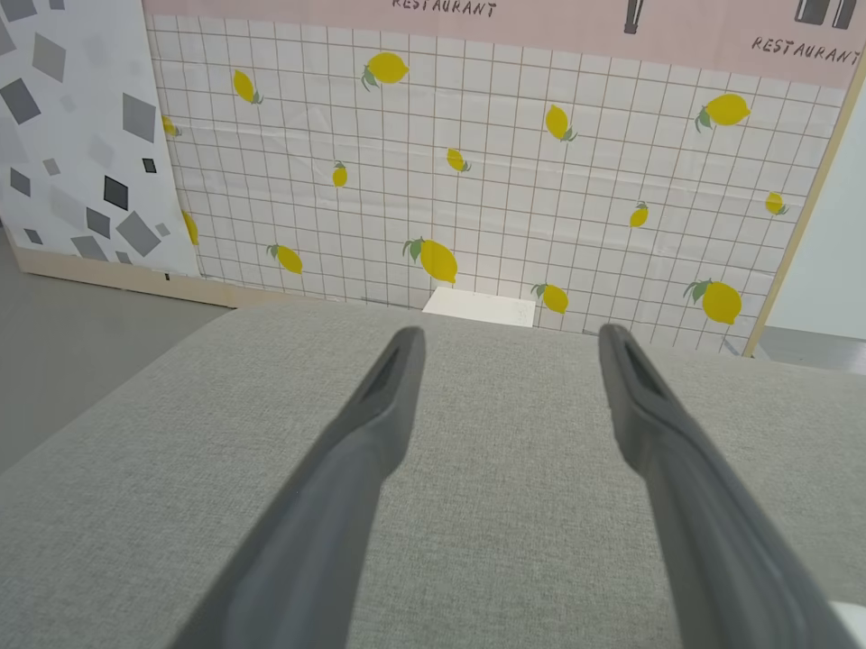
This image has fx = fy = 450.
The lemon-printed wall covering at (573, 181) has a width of 44.6 cm.
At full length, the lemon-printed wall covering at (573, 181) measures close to 119.2 cm.
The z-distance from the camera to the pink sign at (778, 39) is 66.0 cm.
